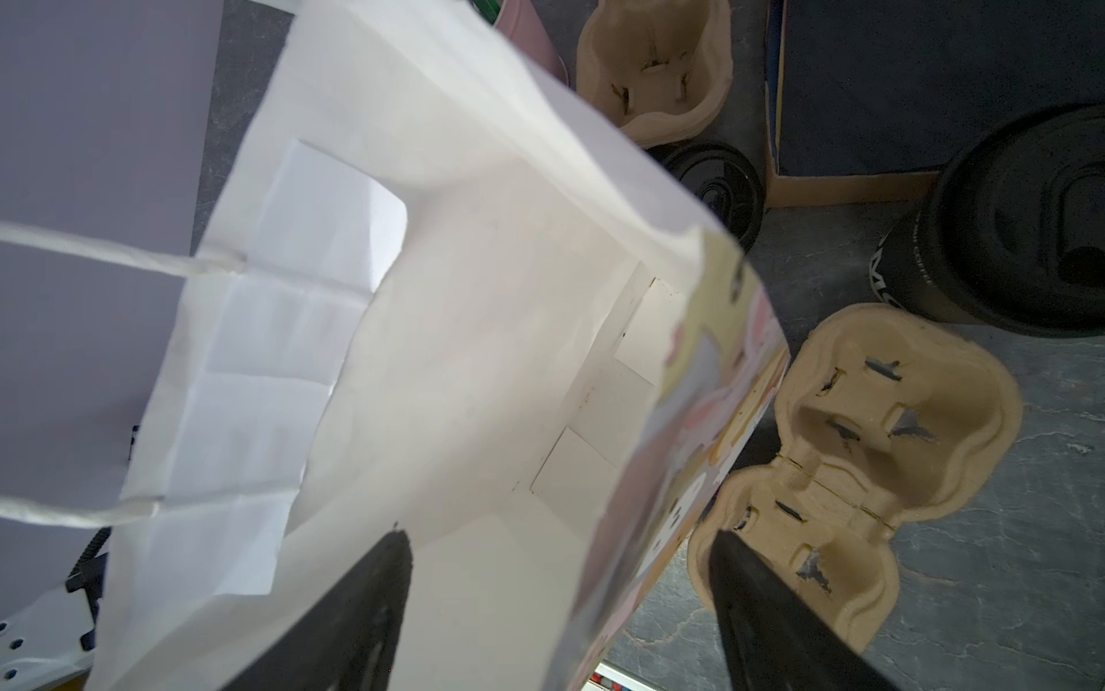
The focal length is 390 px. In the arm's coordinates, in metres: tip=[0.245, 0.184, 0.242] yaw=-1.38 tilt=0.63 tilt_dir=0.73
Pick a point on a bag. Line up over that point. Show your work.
Bag: at (335, 380)
Spot straight below the gripper: (658, 424)
Offset right in the image ≈ -0.082 m
Offset up in the image ≈ 0.038 m
Image right, in the arm's axes = (cos(yaw), sin(yaw)) = (cos(-1.38), sin(-1.38)) = (0.190, -0.982)
Image up, in the arm's axes = (-sin(yaw), cos(yaw)) = (0.982, 0.190)
Move = offset right * image right + offset up * image up = -0.082 * (0.190, -0.982) + 0.038 * (0.982, 0.190) = (0.022, 0.088) m
New position = tip + move = (0.245, 0.184) + (0.022, 0.088) = (0.267, 0.272) m
Distance to move = sqrt(0.022^2 + 0.088^2) = 0.091 m
Lined up before moving (within 0.02 m)? 0.091 >= 0.02, so no
